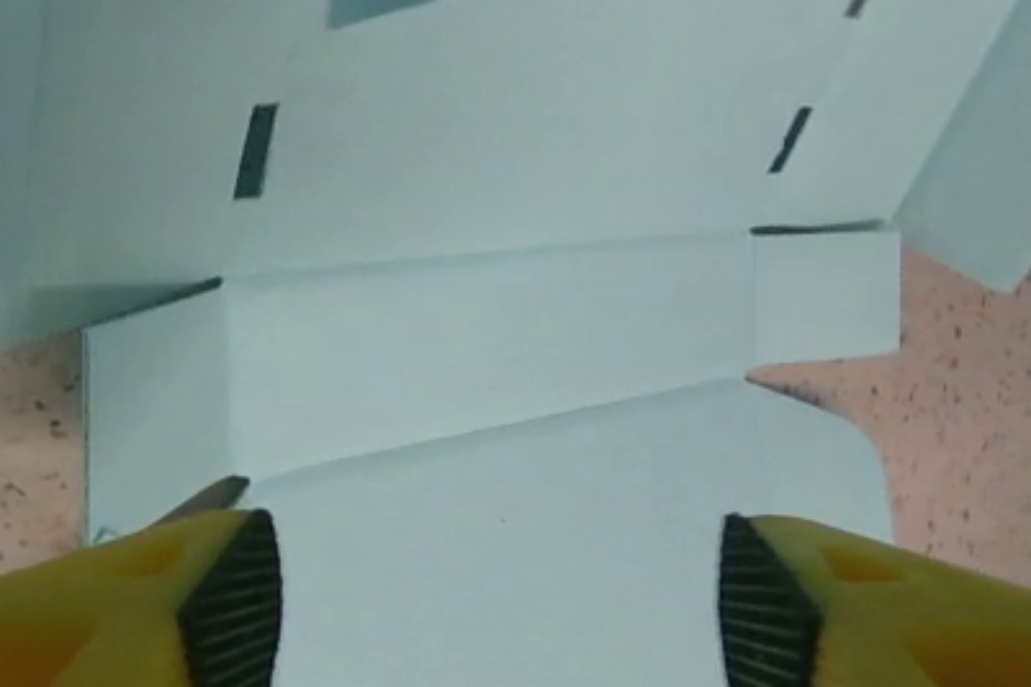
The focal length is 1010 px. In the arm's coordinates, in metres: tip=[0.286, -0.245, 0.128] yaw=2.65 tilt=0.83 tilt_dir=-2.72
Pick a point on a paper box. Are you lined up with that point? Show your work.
Paper box: pixel (564, 96)
Spot straight below the gripper: (164, 457)
Offset right in the picture ≈ 0.071 m
Offset up in the picture ≈ 0.073 m
Picture right, in the arm's axes = (cos(yaw), sin(yaw)) = (cos(2.65), sin(2.65)) = (-0.882, 0.472)
Picture up, in the arm's axes = (-sin(yaw), cos(yaw)) = (-0.472, -0.882)
Move = offset right * picture right + offset up * picture up = 0.071 * (-0.882, 0.472) + 0.073 * (-0.472, -0.882) = (-0.097, -0.031) m
Goal = tip + move = (0.286, -0.245) + (-0.097, -0.031) = (0.189, -0.276) m
Distance to move = sqrt((-0.097)^2 + (-0.031)^2) = 0.102 m
Lined up (within 0.02 m)? 0.102 >= 0.02, so no
